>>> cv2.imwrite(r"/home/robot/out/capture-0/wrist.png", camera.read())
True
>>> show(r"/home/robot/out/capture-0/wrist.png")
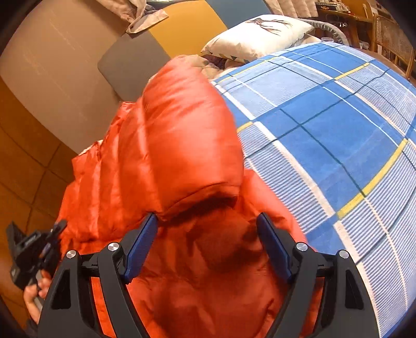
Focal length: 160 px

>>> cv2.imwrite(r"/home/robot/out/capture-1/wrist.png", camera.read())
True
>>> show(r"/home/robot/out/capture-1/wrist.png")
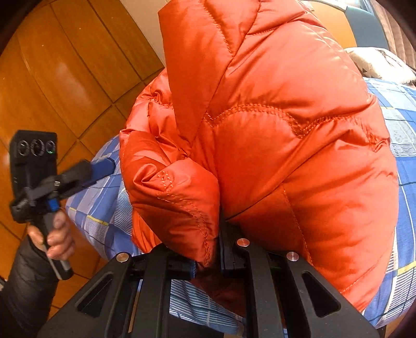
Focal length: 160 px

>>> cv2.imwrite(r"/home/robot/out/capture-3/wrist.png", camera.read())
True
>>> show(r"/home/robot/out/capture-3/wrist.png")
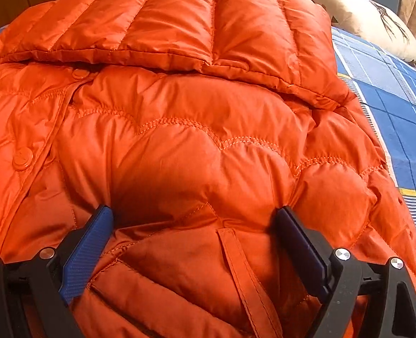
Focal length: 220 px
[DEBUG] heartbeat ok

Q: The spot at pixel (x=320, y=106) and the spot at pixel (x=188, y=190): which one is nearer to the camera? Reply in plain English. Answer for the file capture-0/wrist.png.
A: For the spot at pixel (x=320, y=106) versus the spot at pixel (x=188, y=190), closer to the camera is the spot at pixel (x=188, y=190).
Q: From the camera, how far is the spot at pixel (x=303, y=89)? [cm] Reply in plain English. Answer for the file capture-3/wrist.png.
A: The spot at pixel (x=303, y=89) is at a depth of 14.4 cm.
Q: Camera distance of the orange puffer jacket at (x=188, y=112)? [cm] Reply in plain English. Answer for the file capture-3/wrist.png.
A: The picture puts the orange puffer jacket at (x=188, y=112) at a depth of 13.0 cm.
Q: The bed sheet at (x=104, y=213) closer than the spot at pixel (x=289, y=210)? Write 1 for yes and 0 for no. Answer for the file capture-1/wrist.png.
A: 0
